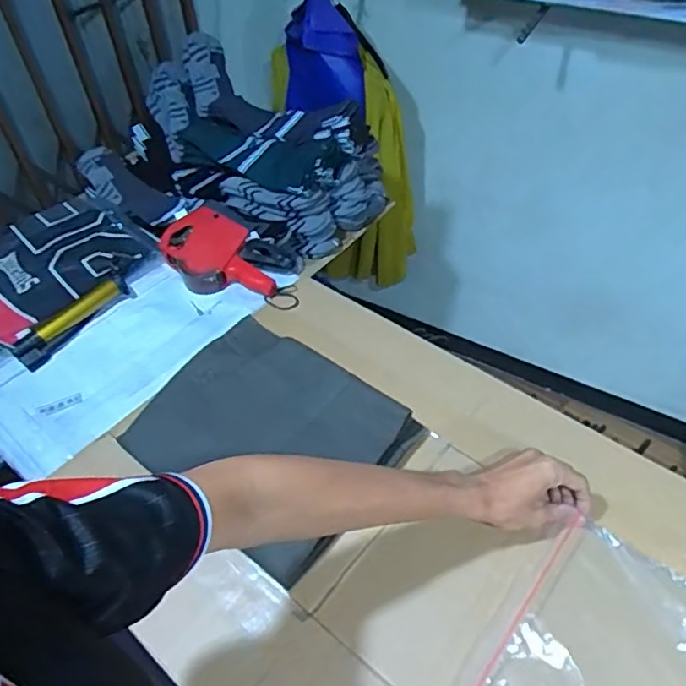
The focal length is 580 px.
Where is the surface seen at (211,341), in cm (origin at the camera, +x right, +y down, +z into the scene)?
(-19.2, -0.2, 84.9)

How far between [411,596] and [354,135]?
0.848 metres

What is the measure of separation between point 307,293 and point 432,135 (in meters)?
1.109

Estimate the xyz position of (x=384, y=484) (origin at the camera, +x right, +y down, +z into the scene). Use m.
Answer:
(0.038, 0.129, 0.527)

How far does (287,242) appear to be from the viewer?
111.0 centimetres

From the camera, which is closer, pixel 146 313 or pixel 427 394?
pixel 427 394

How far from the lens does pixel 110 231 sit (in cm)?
103.7

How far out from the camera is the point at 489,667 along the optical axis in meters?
0.535

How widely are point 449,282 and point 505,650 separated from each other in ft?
5.072

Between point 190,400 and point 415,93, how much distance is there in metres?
1.319

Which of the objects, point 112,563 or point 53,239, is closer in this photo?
point 112,563

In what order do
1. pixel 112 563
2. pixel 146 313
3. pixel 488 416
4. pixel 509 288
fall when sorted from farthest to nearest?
1. pixel 509 288
2. pixel 146 313
3. pixel 488 416
4. pixel 112 563

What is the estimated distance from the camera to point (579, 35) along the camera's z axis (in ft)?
4.775

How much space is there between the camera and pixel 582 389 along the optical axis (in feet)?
6.123

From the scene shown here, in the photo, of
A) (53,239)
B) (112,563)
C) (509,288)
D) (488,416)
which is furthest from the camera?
(509,288)

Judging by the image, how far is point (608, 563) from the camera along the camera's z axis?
60.0 cm

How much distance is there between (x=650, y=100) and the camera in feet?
4.973

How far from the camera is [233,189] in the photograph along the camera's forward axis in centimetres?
113.2

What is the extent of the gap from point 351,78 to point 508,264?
0.778m

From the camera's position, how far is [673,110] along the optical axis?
150.6 centimetres

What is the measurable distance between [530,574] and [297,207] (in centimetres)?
77.2

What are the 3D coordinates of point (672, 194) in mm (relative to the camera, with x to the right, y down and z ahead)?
(919, -414, 1619)
